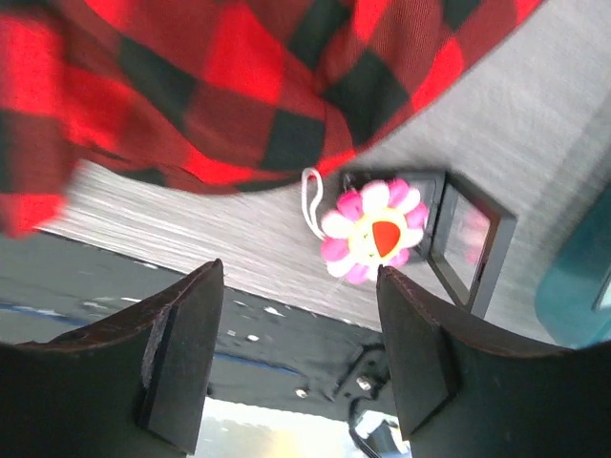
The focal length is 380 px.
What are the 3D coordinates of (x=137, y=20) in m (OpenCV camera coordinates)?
(-0.072, -0.088, 0.157)

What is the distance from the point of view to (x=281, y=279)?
26.6 cm

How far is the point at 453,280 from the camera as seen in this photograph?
9.48 inches

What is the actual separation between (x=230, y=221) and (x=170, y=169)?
49mm

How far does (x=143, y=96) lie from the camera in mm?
186

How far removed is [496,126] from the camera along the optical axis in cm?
24.1

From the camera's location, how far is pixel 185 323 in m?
0.10

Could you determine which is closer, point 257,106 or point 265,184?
point 257,106

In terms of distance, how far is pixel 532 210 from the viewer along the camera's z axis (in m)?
0.28

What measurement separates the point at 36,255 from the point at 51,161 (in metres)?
0.07

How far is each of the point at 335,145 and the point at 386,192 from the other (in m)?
0.05

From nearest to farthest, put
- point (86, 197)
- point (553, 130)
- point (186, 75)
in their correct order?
point (186, 75)
point (86, 197)
point (553, 130)

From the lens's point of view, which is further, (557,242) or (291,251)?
(557,242)

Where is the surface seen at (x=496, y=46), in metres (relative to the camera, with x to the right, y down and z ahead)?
(0.106, -0.102, 0.207)

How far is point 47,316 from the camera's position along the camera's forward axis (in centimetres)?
24.2

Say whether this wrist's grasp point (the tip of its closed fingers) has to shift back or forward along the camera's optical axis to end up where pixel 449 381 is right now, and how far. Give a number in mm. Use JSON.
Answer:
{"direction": "back", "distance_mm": 74}

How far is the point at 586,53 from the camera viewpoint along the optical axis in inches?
9.03

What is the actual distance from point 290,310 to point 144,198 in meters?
0.13

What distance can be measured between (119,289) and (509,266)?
295 mm

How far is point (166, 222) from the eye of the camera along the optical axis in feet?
0.75

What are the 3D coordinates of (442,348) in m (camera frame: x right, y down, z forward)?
(0.029, 0.026, 0.079)

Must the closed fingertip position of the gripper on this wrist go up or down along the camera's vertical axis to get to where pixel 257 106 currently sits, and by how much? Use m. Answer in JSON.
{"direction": "up", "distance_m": 0.076}

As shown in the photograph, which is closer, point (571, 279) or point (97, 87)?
point (97, 87)

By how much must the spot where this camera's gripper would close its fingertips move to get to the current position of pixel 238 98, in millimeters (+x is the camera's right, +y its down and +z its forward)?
(-29, -79, 25)

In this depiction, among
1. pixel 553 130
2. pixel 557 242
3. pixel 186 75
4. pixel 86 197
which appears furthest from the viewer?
pixel 557 242

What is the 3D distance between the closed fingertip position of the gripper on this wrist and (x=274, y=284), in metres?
0.12

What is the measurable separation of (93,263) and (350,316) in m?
0.19
